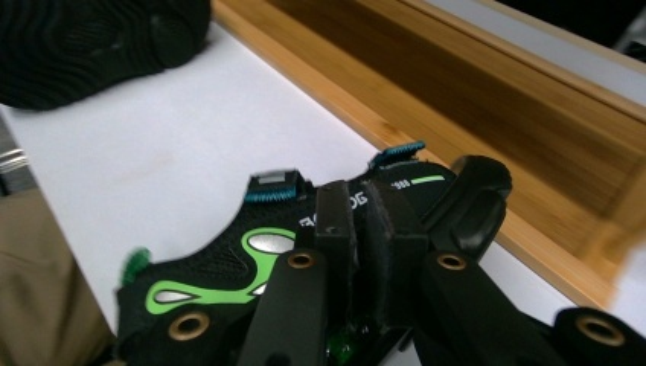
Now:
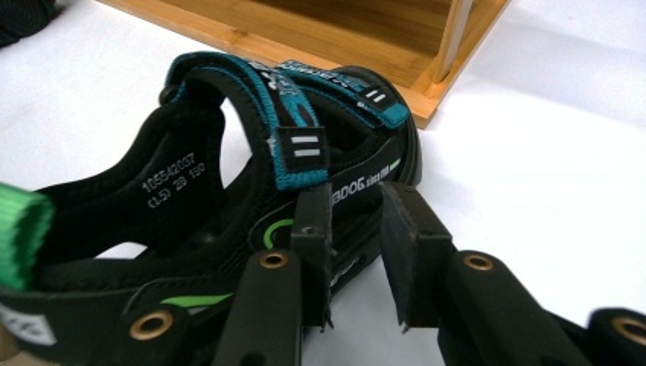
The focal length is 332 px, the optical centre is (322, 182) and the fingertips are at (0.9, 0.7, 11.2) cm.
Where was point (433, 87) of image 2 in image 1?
[609, 266]
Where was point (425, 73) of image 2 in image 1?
[599, 244]
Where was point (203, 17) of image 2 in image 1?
[348, 94]
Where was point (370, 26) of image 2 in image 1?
[528, 157]
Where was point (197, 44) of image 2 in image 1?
[342, 126]
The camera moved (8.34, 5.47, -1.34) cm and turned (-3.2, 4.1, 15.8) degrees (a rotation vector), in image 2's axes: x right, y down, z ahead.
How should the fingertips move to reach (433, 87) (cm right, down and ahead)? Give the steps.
Match in image 1: (609, 266)
Lens distortion: small
Corrected for the turn = (609, 266) rotated by (3.2, -4.1, -15.8) degrees = (577, 170)
Parallax in x = 577 - 433 = 144 px
Pixels from centre = 577 - 322 = 255 px
Depth = (focal length * move right - pixels from centre * move ahead) / parallax = (332 * 8.34 - 255 * (-1.34)) / 144 = (2768.88 - (-341.7)) / 144 = 3110.58 / 144 = 21.6 cm
Right of the camera = (x - centre x) * depth / focal length = (433 - 322) * 21.6 / 332 = 7.2 cm
Down from the camera = (y - centre y) * depth / focal length = (87 - 182) * 21.6 / 332 = -6.2 cm
From the fingertips = (right, down, depth) - fingertips = (7.2, -6.2, 21.6) - (0.9, 0.7, 11.2) = (6.3, -6.9, 10.4) cm
If I closed now, would that point be between the fingertips? no
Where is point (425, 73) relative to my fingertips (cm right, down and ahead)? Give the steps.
Match in image 1: (599, 244)
Lens distortion: small
Corrected for the turn = (599, 244) rotated by (3.2, -4.1, -15.8) degrees = (564, 152)
Parallax in x = 564 - 425 = 139 px
Pixels from centre = 564 - 322 = 242 px
Depth = (focal length * move right - pixels from centre * move ahead) / parallax = (332 * 8.34 - 242 * (-1.34)) / 139 = (2768.88 - (-324.28)) / 139 = 3093.16 / 139 = 22.3 cm
Right of the camera = (x - centre x) * depth / focal length = (425 - 322) * 22.3 / 332 = 6.9 cm
Down from the camera = (y - centre y) * depth / focal length = (73 - 182) * 22.3 / 332 = -7.3 cm
From the fingertips = (right, down, depth) - fingertips = (6.9, -7.3, 22.3) - (0.9, 0.7, 11.2) = (6.0, -8.0, 11.1) cm
If I closed now, would that point be between the fingertips? no
